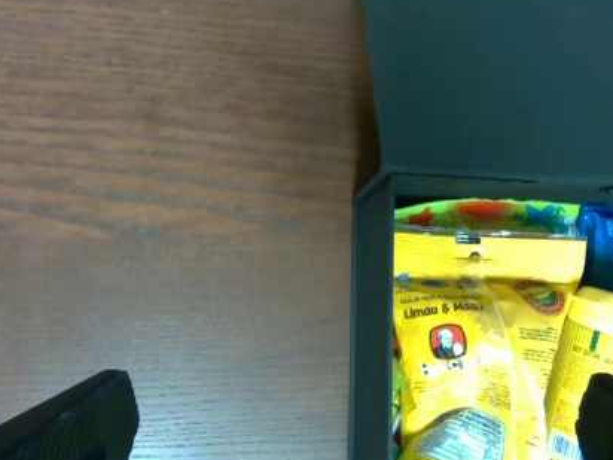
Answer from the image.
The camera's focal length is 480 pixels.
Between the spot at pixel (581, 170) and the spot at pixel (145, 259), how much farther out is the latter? 57 millimeters
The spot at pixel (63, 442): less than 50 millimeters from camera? nope
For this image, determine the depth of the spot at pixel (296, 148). 304 millimeters
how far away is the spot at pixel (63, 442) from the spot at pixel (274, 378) 218 millimeters
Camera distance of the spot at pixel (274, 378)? 289 millimeters
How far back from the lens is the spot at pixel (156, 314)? 287 millimeters
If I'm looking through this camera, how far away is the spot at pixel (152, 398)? 283 millimeters
